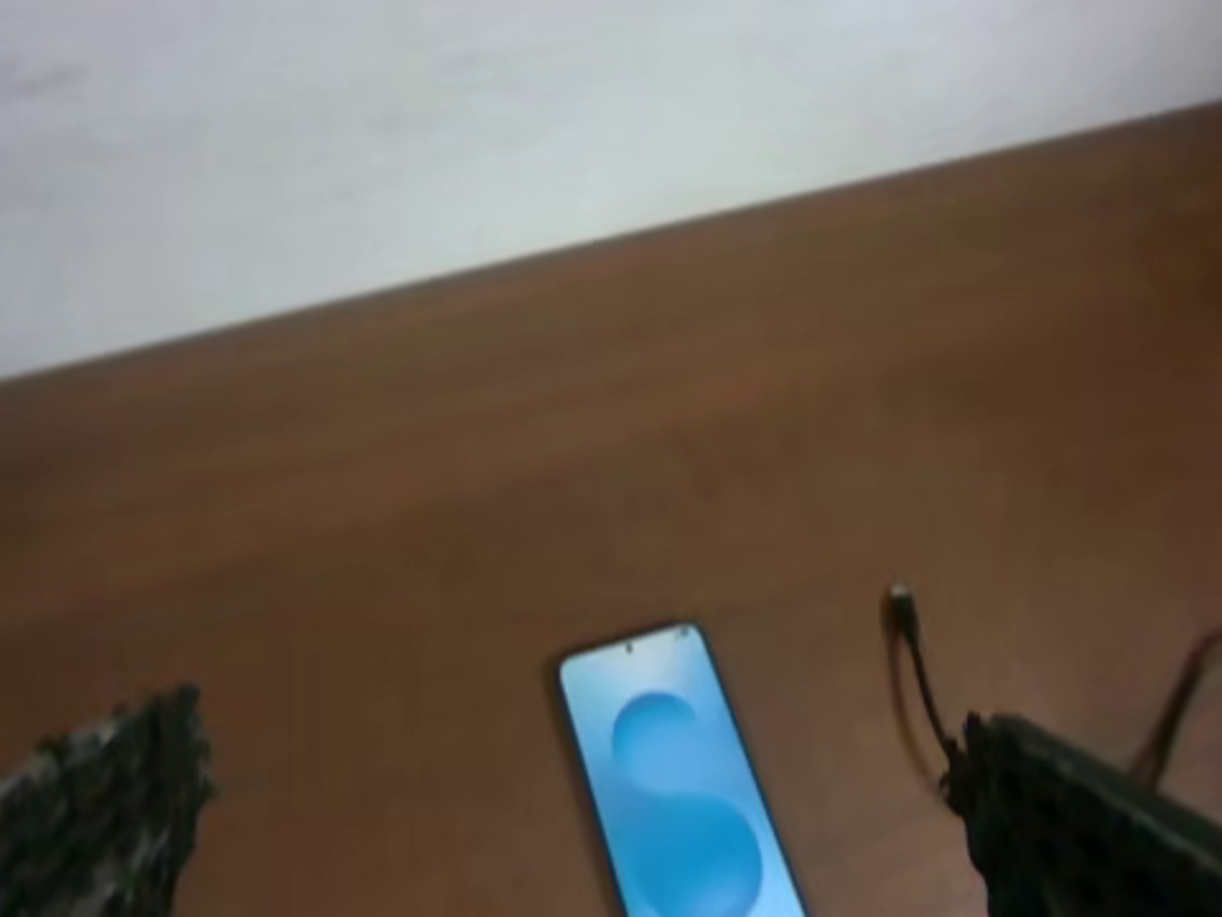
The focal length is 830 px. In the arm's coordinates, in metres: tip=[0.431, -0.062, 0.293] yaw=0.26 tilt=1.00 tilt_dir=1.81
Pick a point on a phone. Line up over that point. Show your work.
Phone: pixel (698, 862)
Going straight down, the gripper lands at: (567, 899)
Gap right in the picture ≈ 0.057 m
Gap up in the picture ≈ 0.016 m
Picture right, in the arm's axes = (cos(yaw), sin(yaw)) = (cos(0.26), sin(0.26)) = (0.966, 0.257)
Picture up, in the arm's axes = (-sin(yaw), cos(yaw)) = (-0.257, 0.966)
Move = gap right × picture right + gap up × picture up = 0.057 × (0.966, 0.257) + 0.016 × (-0.257, 0.966) = (0.051, 0.030) m
Target = tip + move = (0.431, -0.062) + (0.051, 0.030) = (0.482, -0.032) m
Length of the move = √(0.051² + 0.030²) = 0.059 m
Lined up to begin with (within 0.02 m)? 0.059 ≥ 0.02, so no
